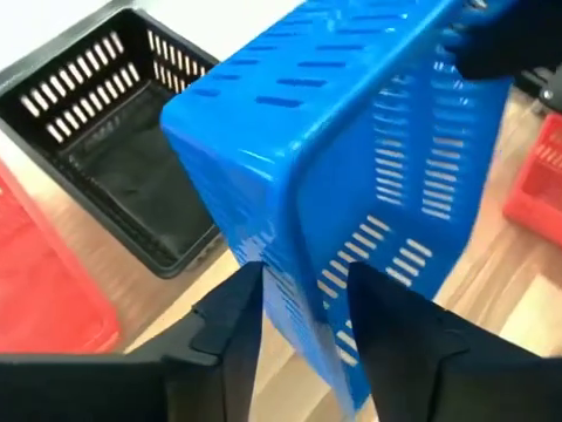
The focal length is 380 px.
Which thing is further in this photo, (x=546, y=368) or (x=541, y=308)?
(x=541, y=308)

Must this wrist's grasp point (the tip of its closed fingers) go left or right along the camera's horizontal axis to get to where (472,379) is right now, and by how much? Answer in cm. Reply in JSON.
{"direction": "right", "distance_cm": 1.7}

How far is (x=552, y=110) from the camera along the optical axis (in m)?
0.450

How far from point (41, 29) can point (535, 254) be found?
2.182ft

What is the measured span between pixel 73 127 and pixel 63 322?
139 millimetres

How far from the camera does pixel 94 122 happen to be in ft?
0.911

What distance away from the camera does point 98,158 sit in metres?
0.269

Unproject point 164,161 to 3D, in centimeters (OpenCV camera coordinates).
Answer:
(-8.2, -3.5, 26.5)

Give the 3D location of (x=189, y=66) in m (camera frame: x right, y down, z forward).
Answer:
(-0.059, -0.093, 0.245)

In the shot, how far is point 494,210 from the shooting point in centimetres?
41.0

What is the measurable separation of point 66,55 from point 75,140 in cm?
6.2

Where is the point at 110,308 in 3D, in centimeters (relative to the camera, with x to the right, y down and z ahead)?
(-7.3, 4.2, 16.1)

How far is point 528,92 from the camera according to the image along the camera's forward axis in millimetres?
474

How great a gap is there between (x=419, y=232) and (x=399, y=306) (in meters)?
0.136

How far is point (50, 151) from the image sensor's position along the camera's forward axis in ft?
0.882

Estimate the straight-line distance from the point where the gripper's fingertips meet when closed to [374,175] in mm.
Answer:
108

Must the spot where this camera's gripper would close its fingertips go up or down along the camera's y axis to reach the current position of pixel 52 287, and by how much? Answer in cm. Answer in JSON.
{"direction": "down", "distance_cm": 2.5}

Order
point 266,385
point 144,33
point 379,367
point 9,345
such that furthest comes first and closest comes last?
point 266,385
point 144,33
point 9,345
point 379,367

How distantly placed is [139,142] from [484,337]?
0.257 metres

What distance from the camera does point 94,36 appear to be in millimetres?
242

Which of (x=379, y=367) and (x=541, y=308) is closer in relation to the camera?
(x=379, y=367)

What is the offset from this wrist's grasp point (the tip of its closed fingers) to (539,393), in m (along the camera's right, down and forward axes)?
(0.019, 0.000, -0.069)

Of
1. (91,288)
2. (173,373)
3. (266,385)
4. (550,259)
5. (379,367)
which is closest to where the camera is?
(173,373)

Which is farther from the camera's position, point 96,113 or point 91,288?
point 96,113

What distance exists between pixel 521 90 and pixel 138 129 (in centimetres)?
46.6

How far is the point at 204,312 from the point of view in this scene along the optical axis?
7.3 cm

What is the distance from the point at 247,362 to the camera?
0.254 feet
